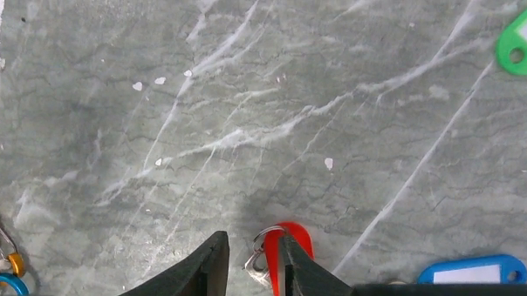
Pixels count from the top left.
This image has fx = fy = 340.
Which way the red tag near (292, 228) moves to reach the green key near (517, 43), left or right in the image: right.
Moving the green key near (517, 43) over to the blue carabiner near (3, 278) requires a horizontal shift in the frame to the left.
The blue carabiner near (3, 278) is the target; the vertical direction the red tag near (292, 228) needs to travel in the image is down.
